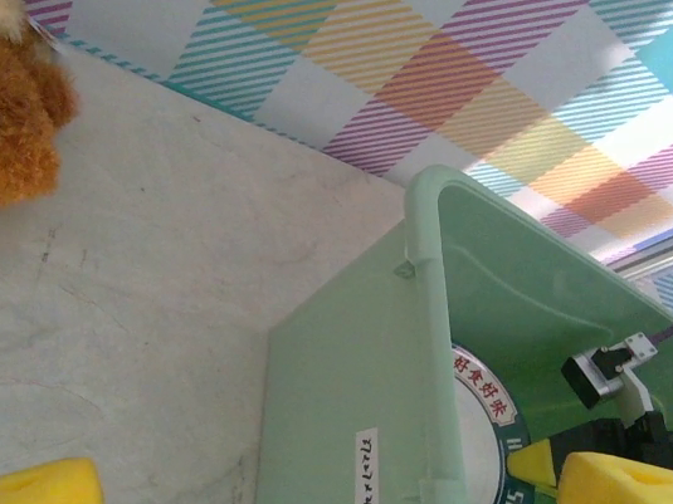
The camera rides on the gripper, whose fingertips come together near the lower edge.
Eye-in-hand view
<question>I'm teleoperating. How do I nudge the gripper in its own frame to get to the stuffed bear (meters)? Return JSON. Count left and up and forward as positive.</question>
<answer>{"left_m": 0.169, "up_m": 0.053, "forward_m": 0.207}</answer>
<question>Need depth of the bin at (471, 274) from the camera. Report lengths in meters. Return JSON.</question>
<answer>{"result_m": 0.357}</answer>
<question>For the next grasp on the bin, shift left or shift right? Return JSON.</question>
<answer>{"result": "right"}</answer>
